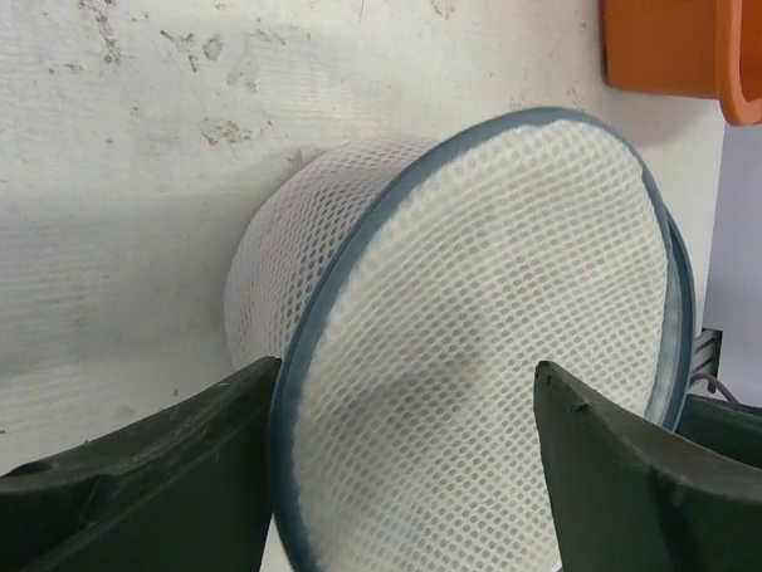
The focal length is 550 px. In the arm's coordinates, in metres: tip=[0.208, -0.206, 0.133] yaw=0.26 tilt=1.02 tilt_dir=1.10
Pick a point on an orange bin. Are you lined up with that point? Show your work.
Orange bin: at (736, 50)
Where the gripper would land if lowered straight down: (409, 370)
Gap right in the picture ≈ 0.296 m
Gap up in the picture ≈ 0.140 m
Picture right, in the arm's axes = (cos(yaw), sin(yaw)) = (cos(0.26), sin(0.26)) = (0.966, 0.257)
Picture up, in the arm's axes = (-sin(yaw), cos(yaw)) = (-0.257, 0.966)
Move = gap right × picture right + gap up × picture up = 0.296 × (0.966, 0.257) + 0.140 × (-0.257, 0.966) = (0.250, 0.211) m
Target = tip + move = (0.208, -0.206) + (0.250, 0.211) = (0.458, 0.005) m
Length of the move = √(0.250² + 0.211²) = 0.327 m
Lined up (within 0.02 m)? 0.327 ≥ 0.02, so no
